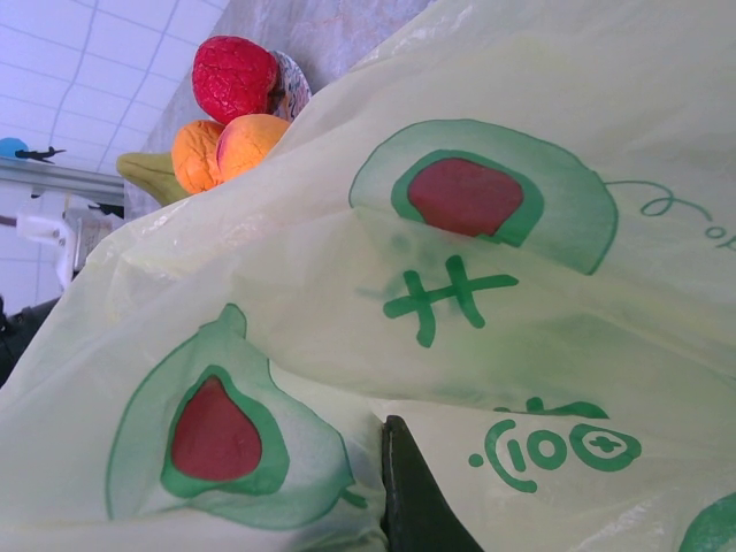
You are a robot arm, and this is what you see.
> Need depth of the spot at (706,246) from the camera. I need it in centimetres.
I'd estimate 15.3 centimetres.
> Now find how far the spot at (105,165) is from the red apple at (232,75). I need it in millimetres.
602 millimetres
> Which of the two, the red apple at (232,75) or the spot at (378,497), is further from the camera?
Probably the red apple at (232,75).
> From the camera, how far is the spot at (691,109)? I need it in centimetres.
About 16.3 centimetres.
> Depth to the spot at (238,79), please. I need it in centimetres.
Approximately 32.5 centimetres.
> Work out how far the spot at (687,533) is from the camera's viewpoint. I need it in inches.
That's 5.7 inches.
